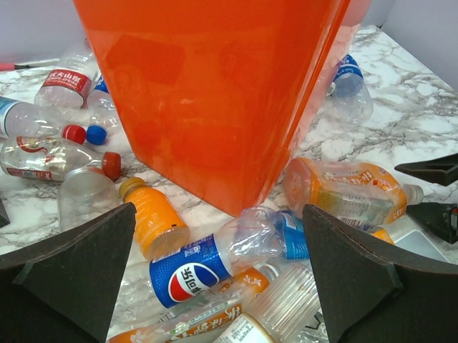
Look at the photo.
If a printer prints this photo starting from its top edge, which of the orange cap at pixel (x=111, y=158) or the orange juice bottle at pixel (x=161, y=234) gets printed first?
the orange cap

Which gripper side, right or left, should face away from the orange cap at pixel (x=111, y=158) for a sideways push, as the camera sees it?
right

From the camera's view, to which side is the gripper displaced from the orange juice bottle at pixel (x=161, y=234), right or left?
right

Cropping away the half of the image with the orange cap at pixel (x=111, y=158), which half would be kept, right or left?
right

